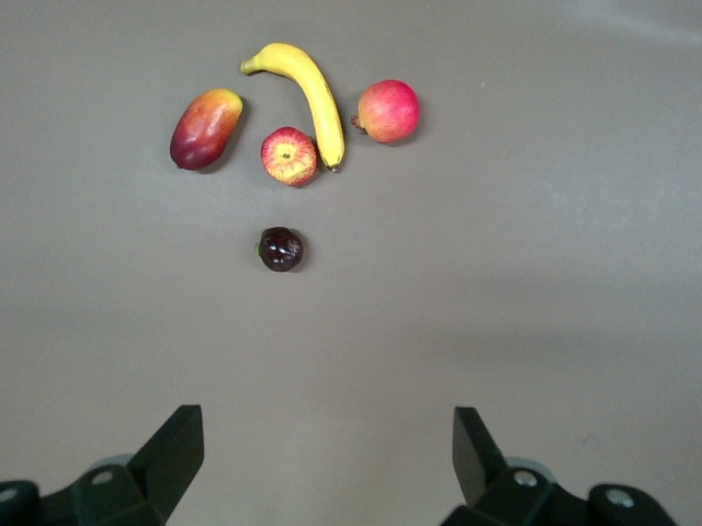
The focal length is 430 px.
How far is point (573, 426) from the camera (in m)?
0.613
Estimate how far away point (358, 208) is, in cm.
59.8
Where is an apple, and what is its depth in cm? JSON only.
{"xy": [289, 152], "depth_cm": 53.4}
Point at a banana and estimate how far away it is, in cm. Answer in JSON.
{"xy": [281, 59], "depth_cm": 55.0}
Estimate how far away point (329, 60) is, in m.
0.579
